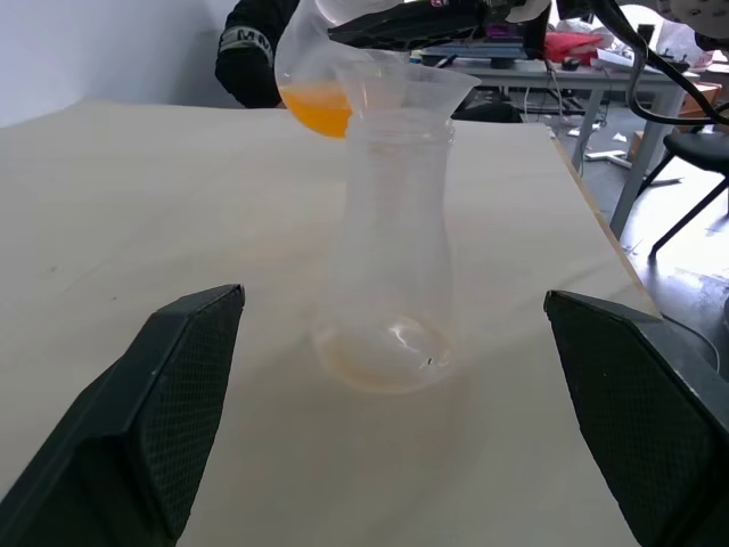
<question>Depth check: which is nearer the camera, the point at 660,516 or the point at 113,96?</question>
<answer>point at 660,516</answer>
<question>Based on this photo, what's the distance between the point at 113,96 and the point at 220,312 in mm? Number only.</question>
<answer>906</answer>
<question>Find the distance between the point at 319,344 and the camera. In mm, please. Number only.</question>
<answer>263</answer>
